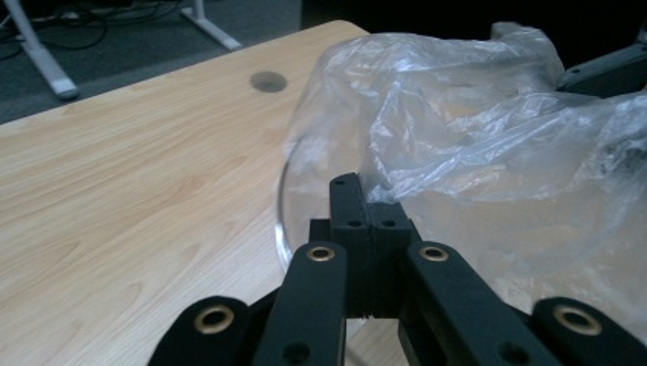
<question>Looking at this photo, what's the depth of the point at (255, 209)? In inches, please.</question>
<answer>12.2</answer>
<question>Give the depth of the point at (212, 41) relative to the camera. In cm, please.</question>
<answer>170.2</answer>
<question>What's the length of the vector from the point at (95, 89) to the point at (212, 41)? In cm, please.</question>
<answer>62.3</answer>
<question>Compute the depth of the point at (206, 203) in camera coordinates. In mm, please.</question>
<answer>307</answer>
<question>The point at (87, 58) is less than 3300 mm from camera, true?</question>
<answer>Yes</answer>
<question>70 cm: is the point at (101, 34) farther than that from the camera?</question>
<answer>Yes</answer>
